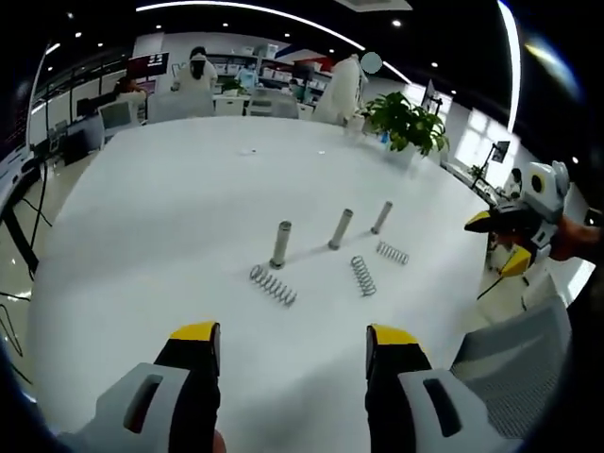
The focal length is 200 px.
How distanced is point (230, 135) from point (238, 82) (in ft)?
10.243

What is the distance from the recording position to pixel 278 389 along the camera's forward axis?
0.407 feet

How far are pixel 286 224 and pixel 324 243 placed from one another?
0.308 ft

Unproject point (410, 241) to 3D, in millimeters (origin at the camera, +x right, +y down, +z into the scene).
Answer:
(206, 10, 325)

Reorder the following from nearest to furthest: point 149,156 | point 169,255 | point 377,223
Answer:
1. point 169,255
2. point 377,223
3. point 149,156

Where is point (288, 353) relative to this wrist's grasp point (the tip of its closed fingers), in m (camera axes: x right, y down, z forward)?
(-0.011, 0.042, 0.035)

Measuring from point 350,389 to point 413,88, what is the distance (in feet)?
22.253

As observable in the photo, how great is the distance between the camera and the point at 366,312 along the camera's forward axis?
7.76 inches

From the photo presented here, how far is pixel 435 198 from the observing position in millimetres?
582

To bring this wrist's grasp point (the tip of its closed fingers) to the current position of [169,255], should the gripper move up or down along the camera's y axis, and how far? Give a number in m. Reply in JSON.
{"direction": "up", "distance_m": 0.036}

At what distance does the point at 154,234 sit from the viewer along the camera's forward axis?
0.690ft

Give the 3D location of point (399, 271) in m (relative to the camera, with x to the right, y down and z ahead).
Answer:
(0.148, 0.051, 0.259)

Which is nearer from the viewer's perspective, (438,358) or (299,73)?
(438,358)

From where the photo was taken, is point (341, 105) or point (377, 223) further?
point (341, 105)

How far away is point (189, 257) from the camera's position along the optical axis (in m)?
0.201

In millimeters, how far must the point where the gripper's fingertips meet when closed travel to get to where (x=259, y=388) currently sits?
70

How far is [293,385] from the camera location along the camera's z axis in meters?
0.129

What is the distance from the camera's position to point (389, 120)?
0.673 m

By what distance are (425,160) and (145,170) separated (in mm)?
1787

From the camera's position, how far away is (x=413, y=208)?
0.450m

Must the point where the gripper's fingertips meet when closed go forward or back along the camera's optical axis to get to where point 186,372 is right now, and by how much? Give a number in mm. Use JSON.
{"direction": "back", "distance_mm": 61}

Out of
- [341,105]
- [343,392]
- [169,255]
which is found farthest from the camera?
[341,105]

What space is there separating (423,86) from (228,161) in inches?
256.48

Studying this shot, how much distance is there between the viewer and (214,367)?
0.072m

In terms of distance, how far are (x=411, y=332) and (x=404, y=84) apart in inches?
268.82

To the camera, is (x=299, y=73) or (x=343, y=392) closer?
(x=343, y=392)

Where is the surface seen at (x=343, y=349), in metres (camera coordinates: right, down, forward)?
(0.043, 0.106, 0.161)
